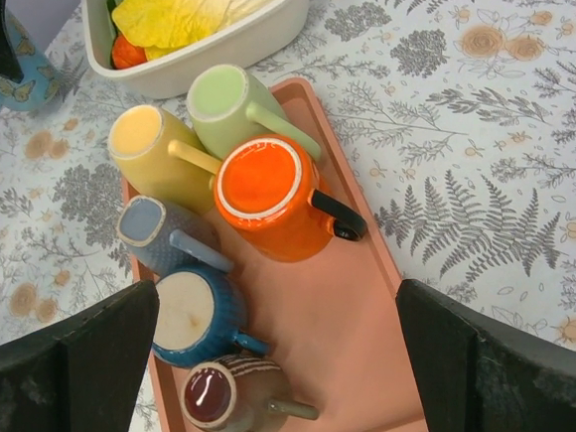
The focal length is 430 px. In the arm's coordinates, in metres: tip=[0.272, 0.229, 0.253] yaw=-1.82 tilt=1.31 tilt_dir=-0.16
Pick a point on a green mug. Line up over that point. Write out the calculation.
Green mug: at (235, 109)
Where the gripper would land: (367, 368)
Error right in the picture ≈ -0.072 m
Error up in the picture ≈ 0.188 m
Picture right, in the arm's axes = (cos(yaw), sin(yaw)) = (cos(-1.82), sin(-1.82)) = (-0.247, -0.969)
Picture up, in the arm's axes = (-sin(yaw), cos(yaw)) = (0.969, -0.247)
Move = error right × picture right + error up × picture up = -0.072 × (-0.247, -0.969) + 0.188 × (0.969, -0.247) = (0.200, 0.023) m
New position = tip + move = (0.272, 0.229) + (0.200, 0.023) = (0.472, 0.252) m
Distance to move = √(0.200² + 0.023²) = 0.201 m
Lined up before the move (within 0.02 m)? 0.201 ≥ 0.02, so no
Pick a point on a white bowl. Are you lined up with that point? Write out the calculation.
White bowl: at (255, 37)
Where the gripper would land: (367, 368)
Error right in the picture ≈ -0.082 m
Error up in the picture ≈ 0.338 m
Picture right, in the arm's axes = (cos(yaw), sin(yaw)) = (cos(-1.82), sin(-1.82)) = (-0.247, -0.969)
Picture up, in the arm's axes = (-sin(yaw), cos(yaw)) = (0.969, -0.247)
Move = error right × picture right + error up × picture up = -0.082 × (-0.247, -0.969) + 0.338 × (0.969, -0.247) = (0.348, -0.004) m
New position = tip + move = (0.272, 0.229) + (0.348, -0.004) = (0.620, 0.225) m
Distance to move = √(0.348² + (-0.004)²) = 0.348 m
Lined up (within 0.02 m)? 0.348 ≥ 0.02, so no
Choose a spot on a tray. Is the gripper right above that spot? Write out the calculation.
Tray: at (329, 326)
Where the gripper would land: (367, 368)
Error right in the picture ≈ -0.029 m
Error up in the picture ≈ 0.035 m
Picture right, in the arm's axes = (cos(yaw), sin(yaw)) = (cos(-1.82), sin(-1.82)) = (-0.247, -0.969)
Picture up, in the arm's axes = (-sin(yaw), cos(yaw)) = (0.969, -0.247)
Move = error right × picture right + error up × picture up = -0.029 × (-0.247, -0.969) + 0.035 × (0.969, -0.247) = (0.041, 0.019) m
New position = tip + move = (0.272, 0.229) + (0.041, 0.019) = (0.313, 0.248) m
Distance to move = √(0.041² + 0.019²) = 0.045 m
Lined up (within 0.02 m)? 0.045 ≥ 0.02, so no
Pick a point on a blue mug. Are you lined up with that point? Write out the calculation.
Blue mug: at (203, 318)
Where the gripper would land: (367, 368)
Error right in the picture ≈ -0.114 m
Error up in the picture ≈ 0.034 m
Picture right, in the arm's axes = (cos(yaw), sin(yaw)) = (cos(-1.82), sin(-1.82)) = (-0.247, -0.969)
Picture up, in the arm's axes = (-sin(yaw), cos(yaw)) = (0.969, -0.247)
Move = error right × picture right + error up × picture up = -0.114 × (-0.247, -0.969) + 0.034 × (0.969, -0.247) = (0.061, 0.102) m
New position = tip + move = (0.272, 0.229) + (0.061, 0.102) = (0.333, 0.331) m
Distance to move = √(0.061² + 0.102²) = 0.119 m
Lined up (within 0.02 m)? 0.119 ≥ 0.02, so no
